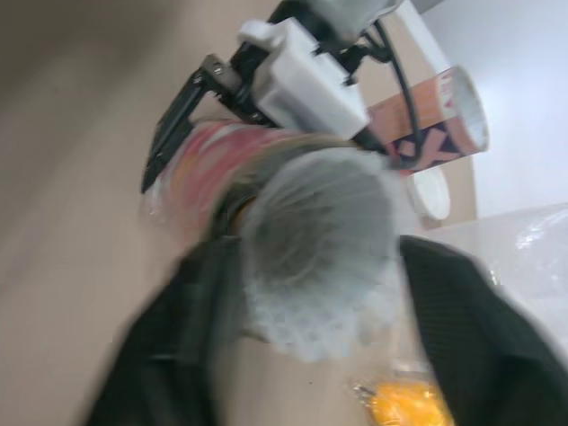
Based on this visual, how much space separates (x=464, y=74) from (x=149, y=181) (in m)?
0.274

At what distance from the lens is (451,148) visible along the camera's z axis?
279mm

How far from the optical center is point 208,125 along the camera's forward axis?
0.175 metres

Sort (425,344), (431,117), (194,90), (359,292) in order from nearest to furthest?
(425,344) → (359,292) → (194,90) → (431,117)

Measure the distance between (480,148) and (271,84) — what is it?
20.7cm

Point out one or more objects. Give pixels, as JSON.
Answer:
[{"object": "white shuttlecock", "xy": [317, 241]}]

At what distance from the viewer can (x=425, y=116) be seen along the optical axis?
0.955 feet

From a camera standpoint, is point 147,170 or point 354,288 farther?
point 147,170

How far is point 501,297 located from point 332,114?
4.08 inches

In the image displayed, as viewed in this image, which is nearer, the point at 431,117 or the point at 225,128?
the point at 225,128

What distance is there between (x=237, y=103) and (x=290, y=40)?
0.140 feet

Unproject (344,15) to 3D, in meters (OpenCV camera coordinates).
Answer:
(0.031, -0.101, 0.180)

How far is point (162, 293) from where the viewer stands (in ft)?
0.234

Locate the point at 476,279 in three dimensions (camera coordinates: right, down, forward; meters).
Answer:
(0.041, 0.014, 0.073)

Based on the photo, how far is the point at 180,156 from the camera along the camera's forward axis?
0.175m

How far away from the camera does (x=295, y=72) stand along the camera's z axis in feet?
0.461

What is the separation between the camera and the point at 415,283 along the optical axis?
9.0 centimetres

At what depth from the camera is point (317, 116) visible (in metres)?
0.152
